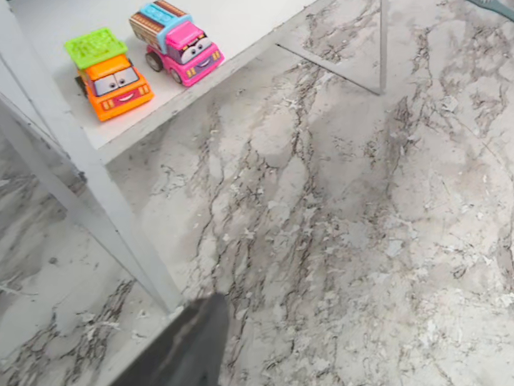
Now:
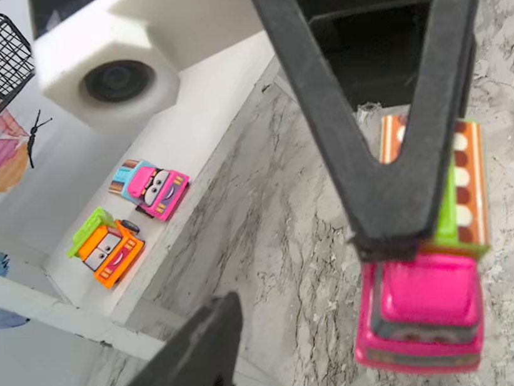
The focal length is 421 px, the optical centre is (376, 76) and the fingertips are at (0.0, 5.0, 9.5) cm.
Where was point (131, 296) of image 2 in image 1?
[123, 142]
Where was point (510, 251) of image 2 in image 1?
[438, 262]
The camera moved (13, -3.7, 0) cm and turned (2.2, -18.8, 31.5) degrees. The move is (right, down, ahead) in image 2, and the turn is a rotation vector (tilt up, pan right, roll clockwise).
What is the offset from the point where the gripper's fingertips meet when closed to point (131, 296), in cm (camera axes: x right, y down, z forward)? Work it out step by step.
Same point in image 1: (123, 142)
Lens distortion: small
Without the rotation = (123, 142) rotated by (-2.2, 18.8, -31.5) degrees = (343, 226)
Parallax in x = 343 - 131 = 212 px
Pixels from centre = 343 - 376 = -33 px
Depth = (focal length * move right - pixels from centre * move ahead) / parallax = (421 * 13 - (-33) * 0) / 212 = (5473 - 0) / 212 = 5473 / 212 = 25.8 cm
Right of the camera ≈ -15.1 cm
Down from the camera ≈ 12.7 cm
Offset = (right, down, depth) - fingertips = (-15.1, 12.7, 25.8) - (0.0, 5.0, 9.5) = (-15.1, 7.7, 16.3) cm
Between the fingers? no
